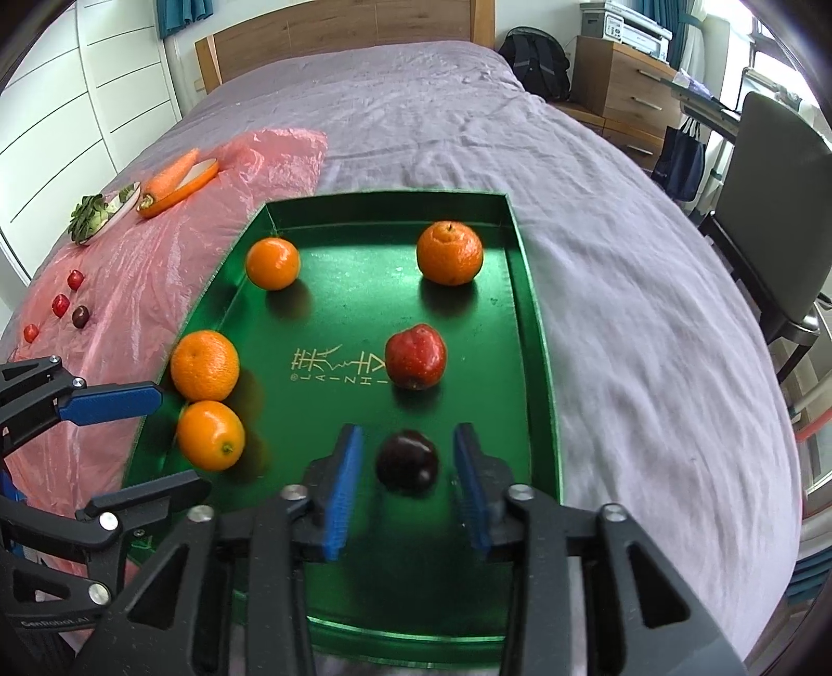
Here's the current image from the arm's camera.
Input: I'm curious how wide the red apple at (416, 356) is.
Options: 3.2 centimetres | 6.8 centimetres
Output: 3.2 centimetres
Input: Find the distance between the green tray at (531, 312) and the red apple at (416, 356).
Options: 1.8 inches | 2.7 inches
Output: 2.7 inches
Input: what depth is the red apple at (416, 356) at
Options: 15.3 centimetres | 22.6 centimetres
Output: 15.3 centimetres
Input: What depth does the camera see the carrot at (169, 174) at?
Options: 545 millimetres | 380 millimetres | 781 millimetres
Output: 380 millimetres
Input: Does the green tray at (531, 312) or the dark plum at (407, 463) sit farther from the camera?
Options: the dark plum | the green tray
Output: the green tray
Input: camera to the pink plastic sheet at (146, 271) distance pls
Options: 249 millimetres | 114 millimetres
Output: 249 millimetres
